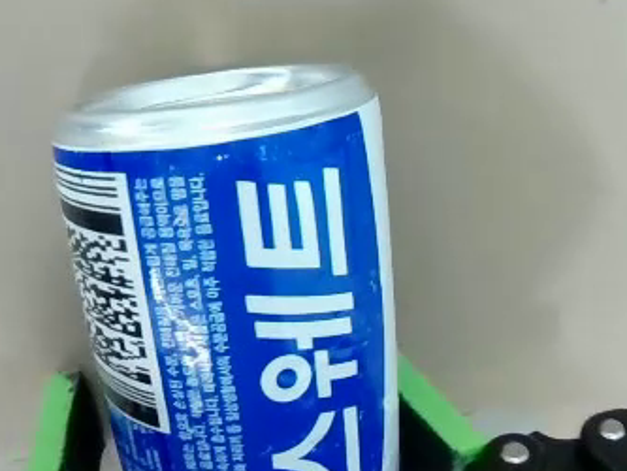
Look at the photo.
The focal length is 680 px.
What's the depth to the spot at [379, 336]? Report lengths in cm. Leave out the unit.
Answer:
10.8
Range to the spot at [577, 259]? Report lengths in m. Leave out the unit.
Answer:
0.147
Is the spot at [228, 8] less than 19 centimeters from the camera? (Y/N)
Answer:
Y
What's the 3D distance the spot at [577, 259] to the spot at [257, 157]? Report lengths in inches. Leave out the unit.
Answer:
3.5
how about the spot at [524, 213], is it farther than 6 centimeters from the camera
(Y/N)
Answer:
Y
